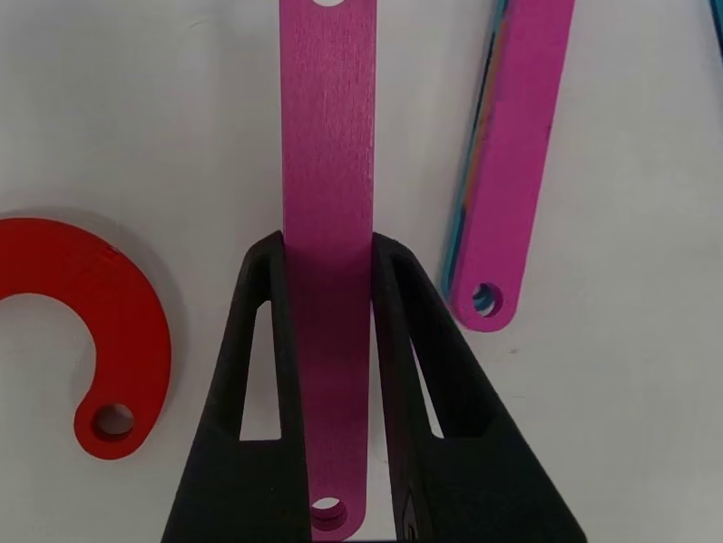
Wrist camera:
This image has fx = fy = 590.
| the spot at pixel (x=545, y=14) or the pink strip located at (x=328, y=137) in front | The pink strip located at (x=328, y=137). |
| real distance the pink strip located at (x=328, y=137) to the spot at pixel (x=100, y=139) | 7.1 centimeters. |
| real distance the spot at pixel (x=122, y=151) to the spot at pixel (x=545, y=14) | 12.7 centimeters. |
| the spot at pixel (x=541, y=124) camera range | 17.6 centimeters. |
